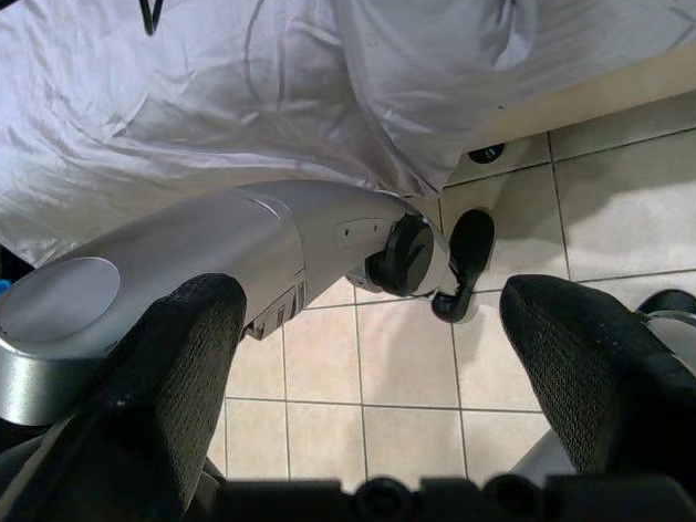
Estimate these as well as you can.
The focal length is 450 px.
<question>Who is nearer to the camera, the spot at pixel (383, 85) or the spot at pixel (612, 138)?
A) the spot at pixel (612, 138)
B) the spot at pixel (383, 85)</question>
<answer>B)</answer>
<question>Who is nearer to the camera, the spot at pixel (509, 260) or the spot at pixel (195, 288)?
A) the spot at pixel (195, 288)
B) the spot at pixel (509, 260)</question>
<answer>A)</answer>
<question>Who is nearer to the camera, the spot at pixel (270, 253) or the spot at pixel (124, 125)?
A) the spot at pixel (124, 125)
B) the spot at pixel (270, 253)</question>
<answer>B)</answer>
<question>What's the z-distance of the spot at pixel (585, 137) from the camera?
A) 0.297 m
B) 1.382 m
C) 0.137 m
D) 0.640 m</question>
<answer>D)</answer>
